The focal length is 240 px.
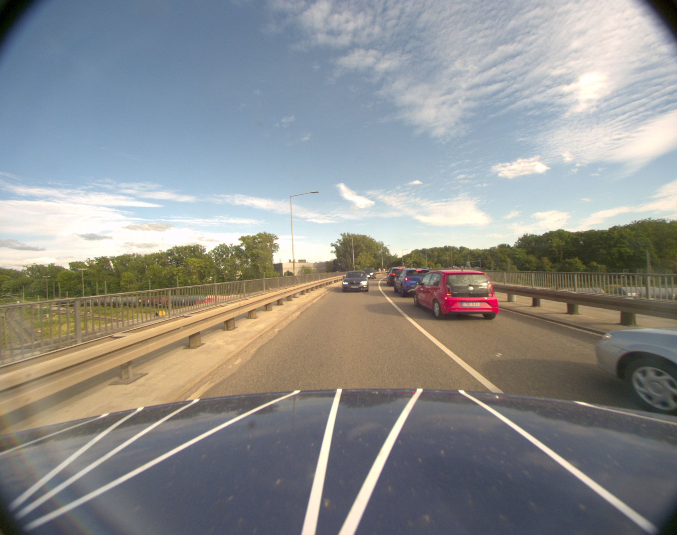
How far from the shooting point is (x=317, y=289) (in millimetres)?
17507

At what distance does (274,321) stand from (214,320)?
9.40 feet

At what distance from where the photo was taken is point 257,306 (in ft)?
22.9

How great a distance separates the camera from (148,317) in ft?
22.1

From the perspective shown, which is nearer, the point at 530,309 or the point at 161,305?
the point at 161,305

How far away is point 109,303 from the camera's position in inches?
221

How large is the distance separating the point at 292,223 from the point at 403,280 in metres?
13.2

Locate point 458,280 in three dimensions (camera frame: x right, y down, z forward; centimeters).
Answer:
(344, 30, 686)

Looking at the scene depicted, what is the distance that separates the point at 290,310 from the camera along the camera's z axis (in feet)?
30.3

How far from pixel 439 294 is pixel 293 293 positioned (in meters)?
6.43

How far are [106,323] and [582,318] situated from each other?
12450mm

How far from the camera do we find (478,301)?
6.49 meters

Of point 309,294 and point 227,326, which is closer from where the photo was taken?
point 227,326

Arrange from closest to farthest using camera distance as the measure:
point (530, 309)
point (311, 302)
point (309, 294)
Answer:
point (530, 309) < point (311, 302) < point (309, 294)

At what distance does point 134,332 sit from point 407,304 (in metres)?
10.4

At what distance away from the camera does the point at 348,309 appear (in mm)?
9673

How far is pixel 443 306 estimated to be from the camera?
658cm

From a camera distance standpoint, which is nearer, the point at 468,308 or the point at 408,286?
the point at 468,308

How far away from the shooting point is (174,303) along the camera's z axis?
7.67 meters

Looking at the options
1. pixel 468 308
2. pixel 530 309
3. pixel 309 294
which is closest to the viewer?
pixel 468 308

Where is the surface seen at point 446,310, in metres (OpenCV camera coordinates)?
(2.96, 1.12, 6.60)

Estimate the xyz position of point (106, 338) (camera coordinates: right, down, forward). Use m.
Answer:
(-5.40, 1.59, 5.52)

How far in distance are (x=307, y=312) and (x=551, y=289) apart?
36.0 feet
